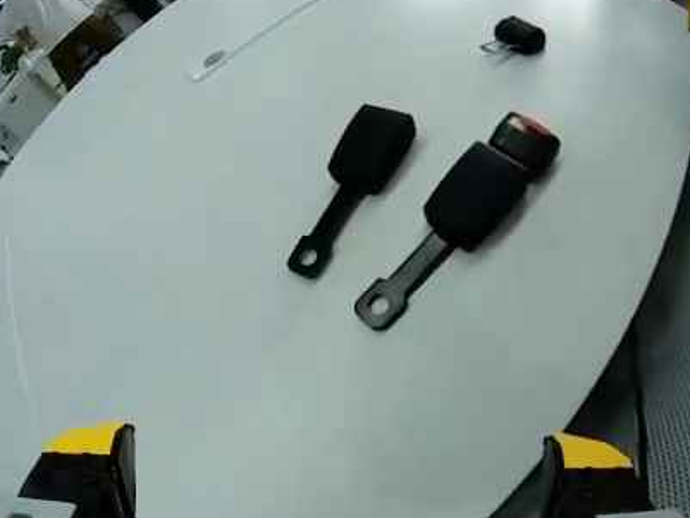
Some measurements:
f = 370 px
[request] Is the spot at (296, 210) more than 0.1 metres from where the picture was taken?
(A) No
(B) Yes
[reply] (B)
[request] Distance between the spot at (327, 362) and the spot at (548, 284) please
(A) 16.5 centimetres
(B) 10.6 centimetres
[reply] (A)
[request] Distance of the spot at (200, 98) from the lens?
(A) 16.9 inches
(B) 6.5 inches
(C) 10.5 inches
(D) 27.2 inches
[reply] (A)
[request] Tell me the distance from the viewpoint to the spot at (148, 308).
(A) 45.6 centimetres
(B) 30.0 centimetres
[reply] (B)
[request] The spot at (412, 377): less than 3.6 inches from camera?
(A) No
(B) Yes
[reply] (A)
